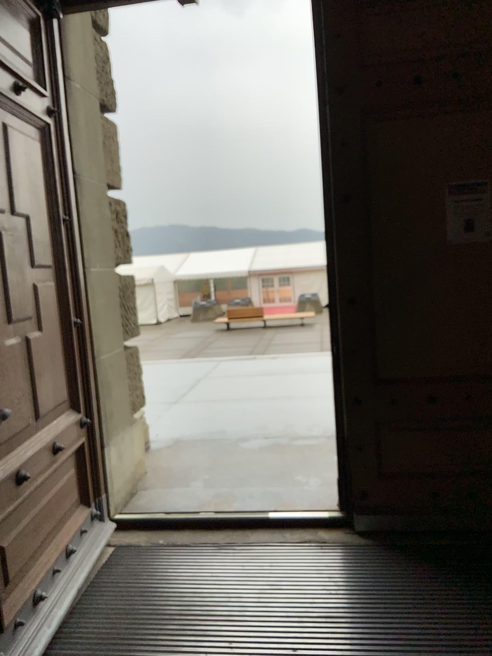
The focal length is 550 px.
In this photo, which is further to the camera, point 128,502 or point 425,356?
point 128,502

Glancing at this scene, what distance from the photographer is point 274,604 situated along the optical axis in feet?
7.70

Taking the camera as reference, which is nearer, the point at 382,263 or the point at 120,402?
the point at 382,263

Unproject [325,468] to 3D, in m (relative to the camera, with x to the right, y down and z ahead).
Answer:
(0.53, 0.97, 3.72)

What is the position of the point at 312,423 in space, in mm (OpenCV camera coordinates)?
(575, 847, 4820)

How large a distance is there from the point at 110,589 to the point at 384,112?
262 centimetres

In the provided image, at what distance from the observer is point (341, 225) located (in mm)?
2785

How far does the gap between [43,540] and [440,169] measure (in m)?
2.50

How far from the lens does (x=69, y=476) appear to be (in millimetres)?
2639

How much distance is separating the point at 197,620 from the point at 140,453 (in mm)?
1857

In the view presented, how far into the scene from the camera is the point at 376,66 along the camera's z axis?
269 centimetres

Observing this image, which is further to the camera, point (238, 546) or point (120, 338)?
point (120, 338)

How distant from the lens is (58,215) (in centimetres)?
270

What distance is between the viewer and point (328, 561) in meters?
2.66

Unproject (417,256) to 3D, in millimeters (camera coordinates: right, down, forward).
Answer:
(857, -351, 2764)

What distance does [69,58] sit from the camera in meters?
2.90

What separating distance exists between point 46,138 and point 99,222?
70 centimetres

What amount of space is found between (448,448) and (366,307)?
85 cm

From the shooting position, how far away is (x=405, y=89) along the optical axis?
269cm

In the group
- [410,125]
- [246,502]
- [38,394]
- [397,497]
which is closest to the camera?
[38,394]

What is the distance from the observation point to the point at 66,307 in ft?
9.04

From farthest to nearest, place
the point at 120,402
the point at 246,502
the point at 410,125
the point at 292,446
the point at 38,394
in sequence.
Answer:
the point at 292,446 → the point at 120,402 → the point at 246,502 → the point at 410,125 → the point at 38,394

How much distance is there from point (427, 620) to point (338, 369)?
1218mm
